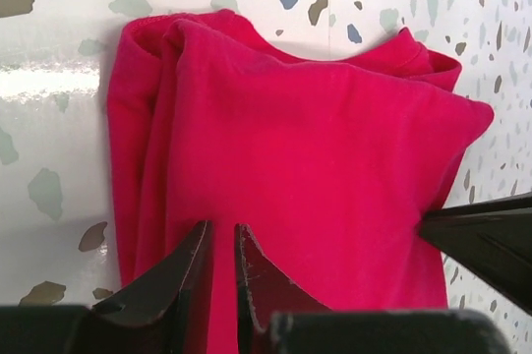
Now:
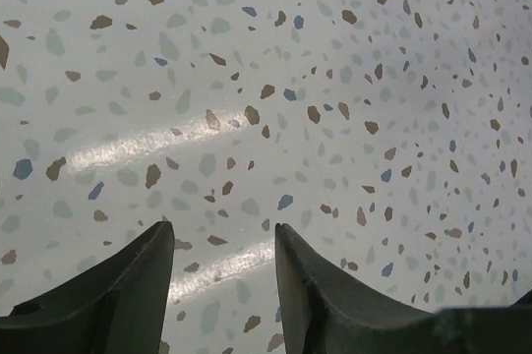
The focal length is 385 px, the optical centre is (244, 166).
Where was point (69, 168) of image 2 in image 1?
out of view
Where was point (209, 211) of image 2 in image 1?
out of view
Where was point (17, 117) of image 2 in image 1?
out of view
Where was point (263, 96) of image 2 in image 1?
out of view
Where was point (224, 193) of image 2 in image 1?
out of view
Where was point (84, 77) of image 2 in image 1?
out of view
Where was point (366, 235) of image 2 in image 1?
out of view
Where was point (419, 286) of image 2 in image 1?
out of view
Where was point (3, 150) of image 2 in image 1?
out of view
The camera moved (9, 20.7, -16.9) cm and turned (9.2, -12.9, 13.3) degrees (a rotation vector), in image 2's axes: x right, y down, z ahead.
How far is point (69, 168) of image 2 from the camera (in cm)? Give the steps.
Same point in image 1: out of view, so can't triangulate
Depth ≈ 29.4 cm
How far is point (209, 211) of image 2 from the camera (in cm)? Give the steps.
Same point in image 1: out of view, so can't triangulate
Depth ≈ 33.7 cm
